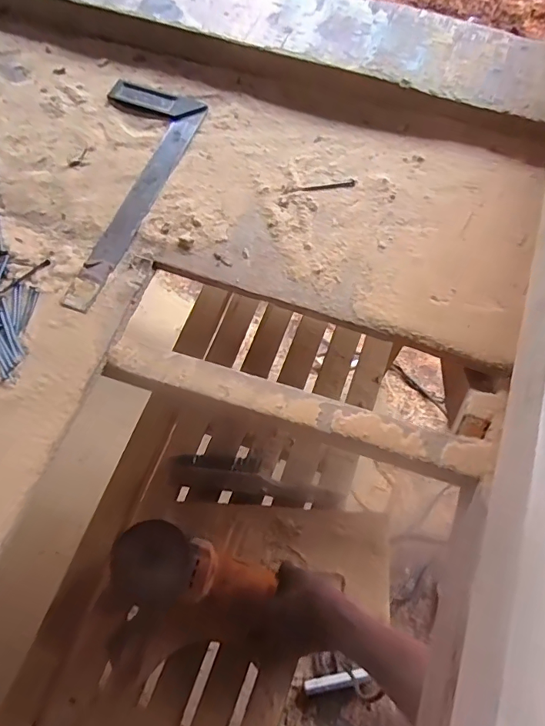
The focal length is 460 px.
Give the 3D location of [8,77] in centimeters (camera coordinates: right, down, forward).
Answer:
(-28.7, -31.1, 49.7)

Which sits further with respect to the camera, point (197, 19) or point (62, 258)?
point (197, 19)

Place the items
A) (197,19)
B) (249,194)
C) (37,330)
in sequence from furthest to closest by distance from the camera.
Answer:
(197,19), (249,194), (37,330)

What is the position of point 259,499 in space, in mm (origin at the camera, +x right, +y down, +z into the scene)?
(-18, 189, 631)

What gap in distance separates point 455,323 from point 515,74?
0.917 feet

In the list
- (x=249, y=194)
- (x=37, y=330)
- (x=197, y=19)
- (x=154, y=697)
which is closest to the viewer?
(x=37, y=330)

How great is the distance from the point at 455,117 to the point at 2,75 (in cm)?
48.1

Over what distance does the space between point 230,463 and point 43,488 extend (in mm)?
266

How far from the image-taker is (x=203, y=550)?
56.0cm

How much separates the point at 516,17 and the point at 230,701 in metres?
2.00

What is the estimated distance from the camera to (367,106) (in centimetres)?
46.2

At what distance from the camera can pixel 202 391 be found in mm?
374

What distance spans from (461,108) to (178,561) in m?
0.56

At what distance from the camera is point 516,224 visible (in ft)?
1.36

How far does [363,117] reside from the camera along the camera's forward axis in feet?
1.54

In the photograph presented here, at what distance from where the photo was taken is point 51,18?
52.2 centimetres

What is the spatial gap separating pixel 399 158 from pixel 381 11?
0.577 feet

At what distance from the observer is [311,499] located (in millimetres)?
634

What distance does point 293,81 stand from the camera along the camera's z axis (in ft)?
1.56

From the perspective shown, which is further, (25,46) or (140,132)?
(25,46)

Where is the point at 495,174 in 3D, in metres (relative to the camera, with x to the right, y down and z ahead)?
(0.213, -0.180, 0.437)

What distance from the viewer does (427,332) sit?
37.6cm

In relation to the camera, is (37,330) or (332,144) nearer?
(37,330)
